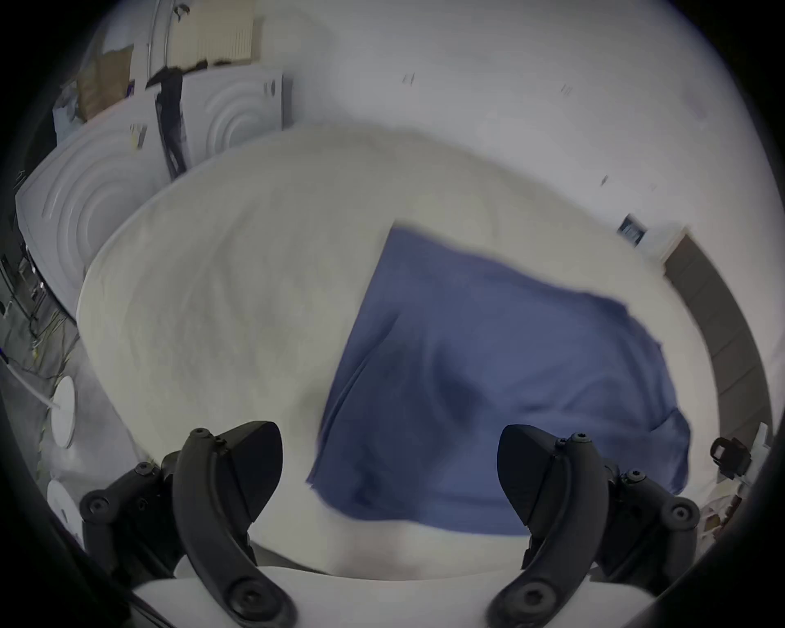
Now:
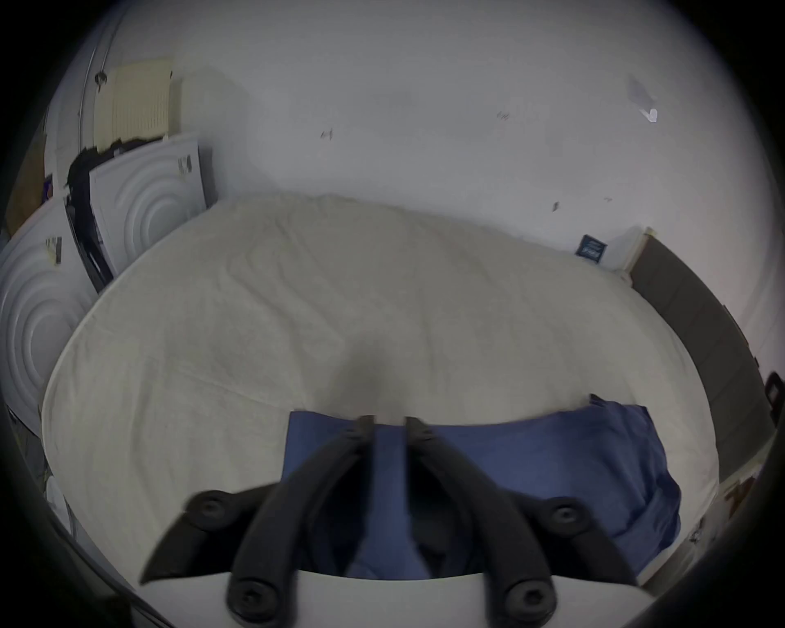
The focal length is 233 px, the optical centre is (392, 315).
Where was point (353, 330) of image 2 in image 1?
[438, 200]
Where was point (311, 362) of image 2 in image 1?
[407, 207]
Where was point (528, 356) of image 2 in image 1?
[565, 258]
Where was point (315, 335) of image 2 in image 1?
[409, 195]
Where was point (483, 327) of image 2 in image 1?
[532, 229]
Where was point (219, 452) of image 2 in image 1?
[324, 242]
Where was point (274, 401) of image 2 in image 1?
[378, 219]
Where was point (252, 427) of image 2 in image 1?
[358, 230]
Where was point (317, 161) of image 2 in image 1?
[395, 102]
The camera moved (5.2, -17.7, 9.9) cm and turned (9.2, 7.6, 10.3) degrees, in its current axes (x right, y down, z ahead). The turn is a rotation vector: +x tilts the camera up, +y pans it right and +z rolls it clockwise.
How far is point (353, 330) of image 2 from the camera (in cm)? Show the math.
Same point in image 1: (438, 200)
Lens distortion: too large to triangulate
Depth ≈ 33.2 cm
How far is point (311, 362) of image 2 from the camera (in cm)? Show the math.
Same point in image 1: (407, 207)
Lens distortion: too large to triangulate
Depth ≈ 28.3 cm
